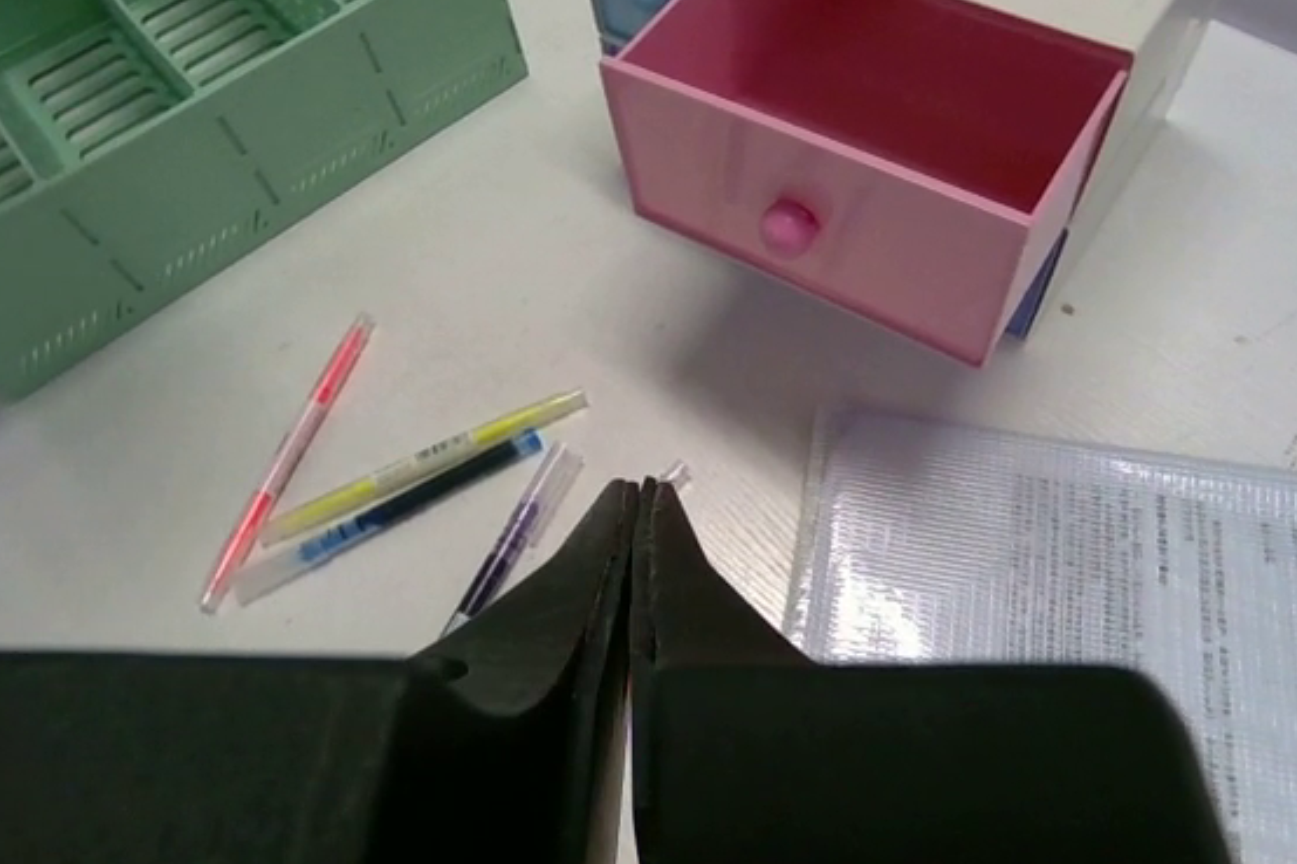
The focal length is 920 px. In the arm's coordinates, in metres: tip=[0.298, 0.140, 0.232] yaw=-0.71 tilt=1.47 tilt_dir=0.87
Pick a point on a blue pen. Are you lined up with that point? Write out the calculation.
Blue pen: pixel (291, 563)
Spot straight below the gripper: (715, 777)
Gap right in the picture ~ -0.180 m
Gap up in the picture ~ 0.088 m
Picture right, in the arm's axes = (cos(yaw), sin(yaw)) = (cos(-0.71), sin(-0.71)) = (0.758, -0.652)
Picture up, in the arm's axes = (-sin(yaw), cos(yaw)) = (0.652, 0.758)
Move = gap right * picture right + gap up * picture up = -0.180 * (0.758, -0.652) + 0.088 * (0.652, 0.758) = (-0.079, 0.184) m
Goal = tip + move = (0.298, 0.140) + (-0.079, 0.184) = (0.219, 0.324) m
Length of the move = sqrt((-0.079)**2 + 0.184**2) = 0.200 m
Lined up (within 0.02 m)? 0.200 >= 0.02, so no
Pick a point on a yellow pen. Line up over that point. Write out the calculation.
Yellow pen: pixel (457, 448)
Spot straight below the gripper: (715, 777)
Gap right in the picture ~ -0.112 m
Gap up in the picture ~ 0.137 m
Picture right, in the arm's axes = (cos(yaw), sin(yaw)) = (cos(-0.71), sin(-0.71)) = (0.758, -0.652)
Picture up, in the arm's axes = (-sin(yaw), cos(yaw)) = (0.652, 0.758)
Move = gap right * picture right + gap up * picture up = -0.112 * (0.758, -0.652) + 0.137 * (0.652, 0.758) = (0.004, 0.177) m
Goal = tip + move = (0.298, 0.140) + (0.004, 0.177) = (0.302, 0.317) m
Length of the move = sqrt(0.004**2 + 0.177**2) = 0.177 m
Lined up before the move (within 0.02 m)? 0.177 >= 0.02, so no
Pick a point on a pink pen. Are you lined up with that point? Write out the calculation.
Pink pen: pixel (354, 343)
Spot straight below the gripper: (715, 777)
Gap right in the picture ~ -0.172 m
Gap up in the picture ~ 0.199 m
Picture right, in the arm's axes = (cos(yaw), sin(yaw)) = (cos(-0.71), sin(-0.71)) = (0.758, -0.652)
Picture up, in the arm's axes = (-sin(yaw), cos(yaw)) = (0.652, 0.758)
Move = gap right * picture right + gap up * picture up = -0.172 * (0.758, -0.652) + 0.199 * (0.652, 0.758) = (-0.001, 0.263) m
Goal = tip + move = (0.298, 0.140) + (-0.001, 0.263) = (0.297, 0.403) m
Length of the move = sqrt((-0.001)**2 + 0.263**2) = 0.263 m
Lined up (within 0.02 m)? 0.263 >= 0.02, so no
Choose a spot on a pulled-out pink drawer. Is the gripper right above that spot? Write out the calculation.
Pulled-out pink drawer: pixel (848, 101)
Spot straight below the gripper: (715, 777)
Gap right in the picture ~ 0.062 m
Gap up in the picture ~ 0.234 m
Picture right, in the arm's axes = (cos(yaw), sin(yaw)) = (cos(-0.71), sin(-0.71)) = (0.758, -0.652)
Picture up, in the arm's axes = (-sin(yaw), cos(yaw)) = (0.652, 0.758)
Move = gap right * picture right + gap up * picture up = 0.062 * (0.758, -0.652) + 0.234 * (0.652, 0.758) = (0.200, 0.137) m
Goal = tip + move = (0.298, 0.140) + (0.200, 0.137) = (0.498, 0.277) m
Length of the move = sqrt(0.200**2 + 0.137**2) = 0.242 m
Lined up (within 0.02 m)? 0.242 >= 0.02, so no
